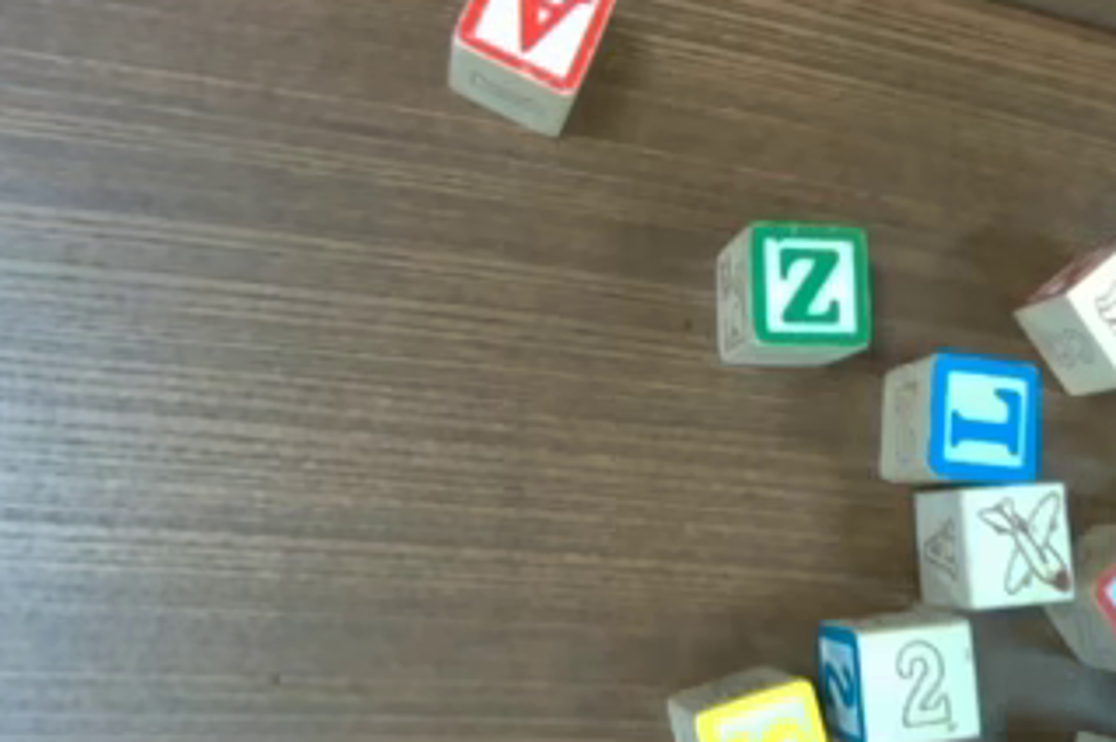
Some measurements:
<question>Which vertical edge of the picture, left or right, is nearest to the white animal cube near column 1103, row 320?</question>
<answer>right</answer>
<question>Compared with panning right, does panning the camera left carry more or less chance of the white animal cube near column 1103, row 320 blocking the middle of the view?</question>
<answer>less</answer>
